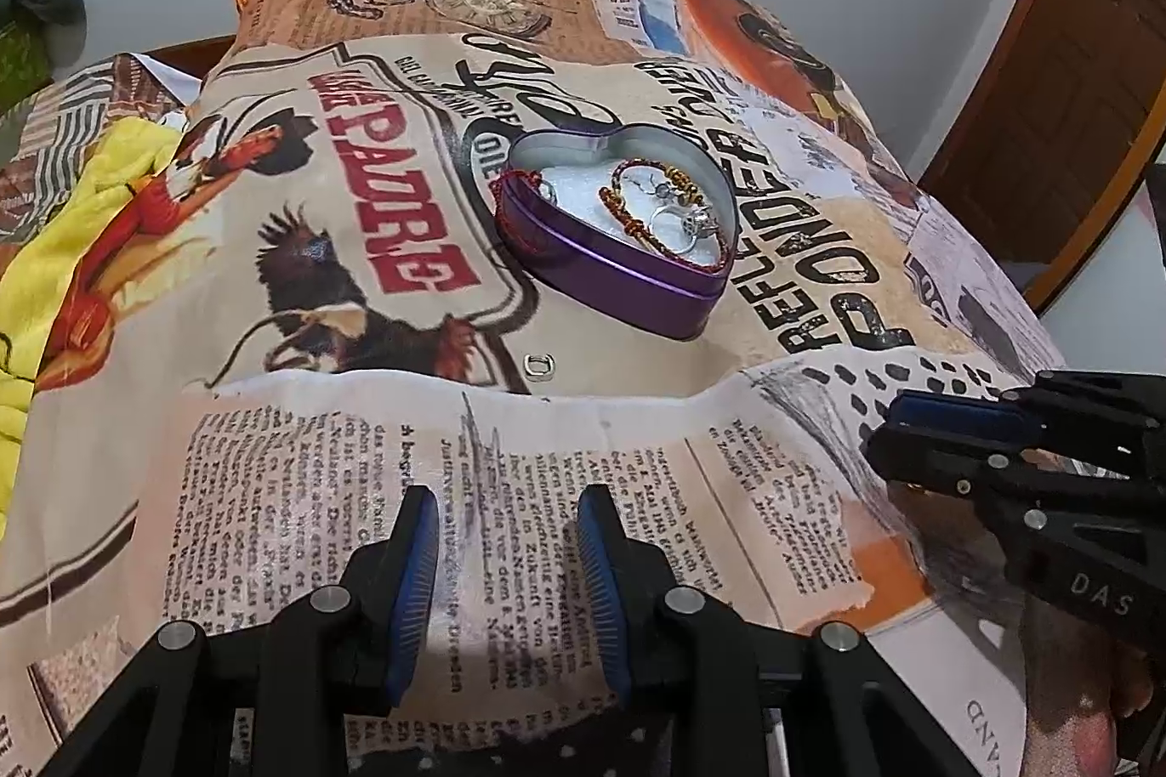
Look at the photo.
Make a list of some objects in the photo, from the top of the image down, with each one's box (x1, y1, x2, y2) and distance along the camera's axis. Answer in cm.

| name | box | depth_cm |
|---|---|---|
| purple heart-shaped tin | [497, 124, 739, 339] | 18.4 |
| beaded bracelet | [599, 159, 731, 274] | 19.8 |
| small metal ring | [522, 354, 555, 382] | 17.5 |

